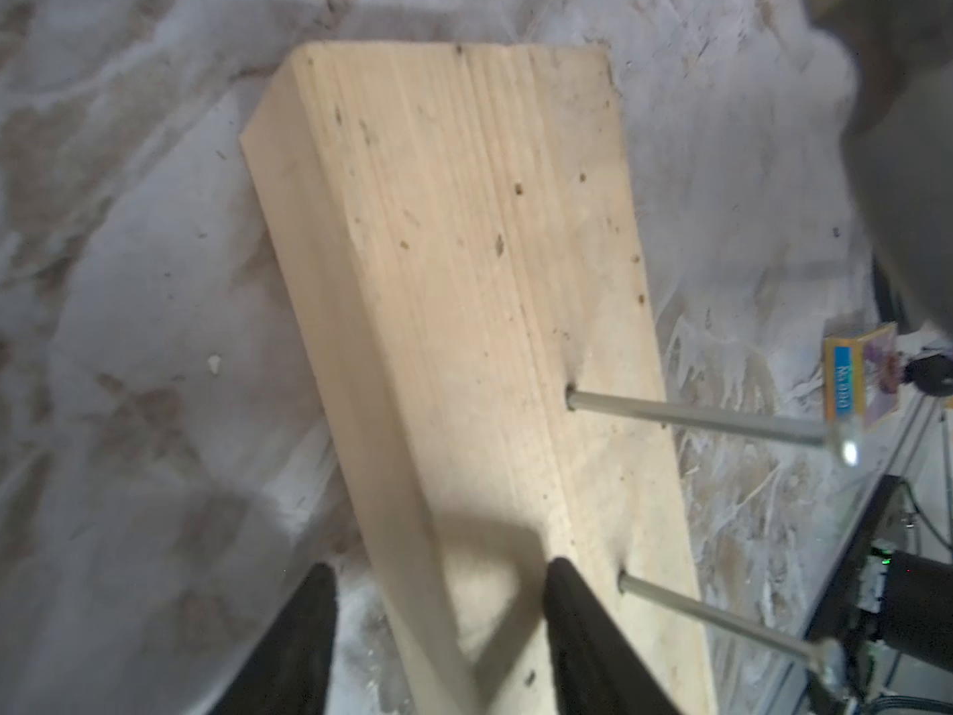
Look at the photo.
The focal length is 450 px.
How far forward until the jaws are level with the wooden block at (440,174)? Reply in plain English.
In the pointing direction, the distance still to close between the jaws and the wooden block at (440,174) is 2.4cm.

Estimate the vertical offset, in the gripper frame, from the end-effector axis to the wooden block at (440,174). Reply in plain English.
The TCP, moving up or down in the gripper frame to center on the wooden block at (440,174), needs to go 7.4cm up.

